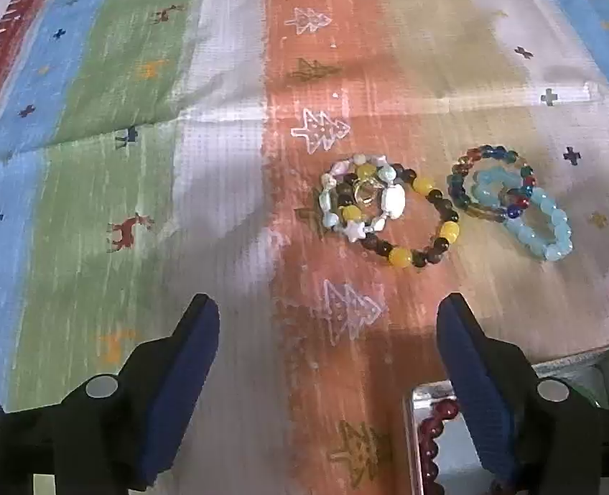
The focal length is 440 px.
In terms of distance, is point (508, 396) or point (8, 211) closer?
point (508, 396)

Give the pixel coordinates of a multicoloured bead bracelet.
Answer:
[492, 181]

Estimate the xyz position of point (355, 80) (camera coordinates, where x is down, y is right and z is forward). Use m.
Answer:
(-0.131, 0.040, 0.328)

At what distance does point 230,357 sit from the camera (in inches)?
9.49

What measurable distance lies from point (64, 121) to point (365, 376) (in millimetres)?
313

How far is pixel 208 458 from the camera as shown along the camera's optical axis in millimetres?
216

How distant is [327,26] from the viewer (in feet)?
1.175

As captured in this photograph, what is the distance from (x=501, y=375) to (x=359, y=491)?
0.160 m

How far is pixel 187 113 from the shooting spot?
12.52 inches

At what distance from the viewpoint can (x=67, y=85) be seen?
13.77 inches

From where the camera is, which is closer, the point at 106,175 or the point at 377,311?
the point at 377,311

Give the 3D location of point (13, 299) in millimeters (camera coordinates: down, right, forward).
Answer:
(43, -208, 266)

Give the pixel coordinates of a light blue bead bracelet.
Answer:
(542, 224)

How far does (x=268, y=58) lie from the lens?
0.344 meters

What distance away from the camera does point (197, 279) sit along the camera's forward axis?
0.264m

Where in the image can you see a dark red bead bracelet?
(430, 470)

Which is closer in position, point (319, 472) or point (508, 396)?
point (508, 396)

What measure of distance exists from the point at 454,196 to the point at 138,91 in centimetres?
26.5

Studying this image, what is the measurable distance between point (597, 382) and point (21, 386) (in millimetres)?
358

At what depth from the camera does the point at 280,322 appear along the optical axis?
0.249 meters
